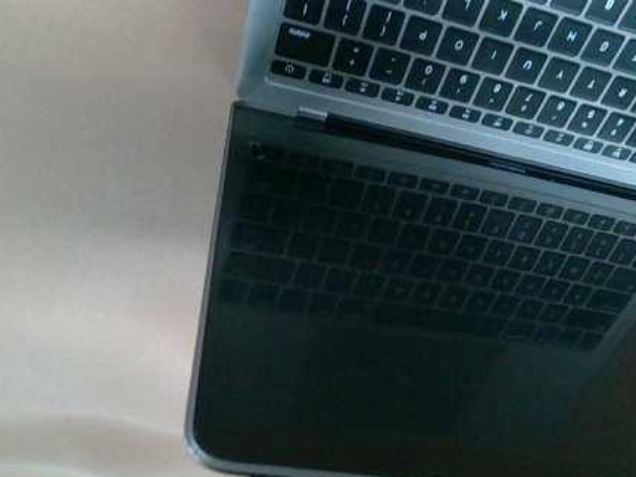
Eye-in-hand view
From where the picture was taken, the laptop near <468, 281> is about 22.1 cm away.
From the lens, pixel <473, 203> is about 27.4 cm away.
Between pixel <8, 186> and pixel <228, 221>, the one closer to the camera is pixel <228, 221>.
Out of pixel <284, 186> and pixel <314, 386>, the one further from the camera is pixel <284, 186>.
